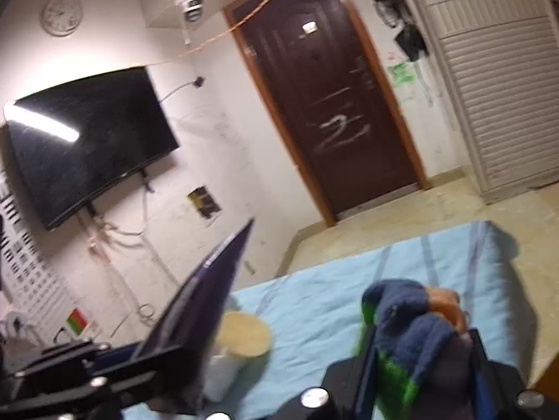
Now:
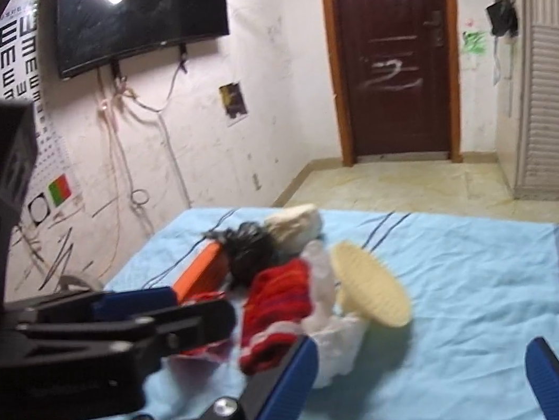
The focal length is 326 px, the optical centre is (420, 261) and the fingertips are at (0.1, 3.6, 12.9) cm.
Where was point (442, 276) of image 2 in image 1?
[295, 316]
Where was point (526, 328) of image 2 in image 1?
[334, 340]
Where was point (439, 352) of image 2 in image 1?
[280, 367]
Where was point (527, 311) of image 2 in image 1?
[337, 327]
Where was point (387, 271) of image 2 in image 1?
[264, 322]
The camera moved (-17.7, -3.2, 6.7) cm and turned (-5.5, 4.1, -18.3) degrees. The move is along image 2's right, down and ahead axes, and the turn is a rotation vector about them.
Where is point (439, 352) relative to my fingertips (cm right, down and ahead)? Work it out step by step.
In image 1: (280, 367)
Lens distortion: too large to triangulate
Depth ≈ 19.2 cm
Right of the camera = (x - centre x) × depth / focal length = (439 - 420) × 19.2 / 326 = 1.1 cm
Down from the camera = (y - centre y) × depth / focal length = (352 - 261) × 19.2 / 326 = 5.4 cm
Offset = (right, down, depth) - fingertips = (1.1, 5.4, 19.2) - (0.1, 3.6, 12.9) = (1.0, 1.8, 6.3) cm
Between the fingers? no
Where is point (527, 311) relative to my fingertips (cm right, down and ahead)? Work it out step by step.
In image 1: (337, 327)
Lens distortion: small
With the camera's turn undone = (337, 327) rotated by (5.5, -4.1, 18.3) degrees = (301, 263)
Disparity in x = 301 - 527 = -226 px
Pixels from centre = 301 - 420 = -119 px
Depth = (focal length × move right - pixels from centre × move ahead) / disparity = (326 × (-17.7) - (-119) × 6.7) / (-226) = (-5770.2 - (-797.3)) / (-226) = -4972.9 / (-226) = 22.0 cm
Right of the camera ≈ 7.5 cm
Down from the camera ≈ 3.5 cm
Offset = (right, down, depth) - fingertips = (7.5, 3.5, 22.0) - (0.1, 3.6, 12.9) = (7.4, -0.1, 9.1) cm
Between the fingers? no
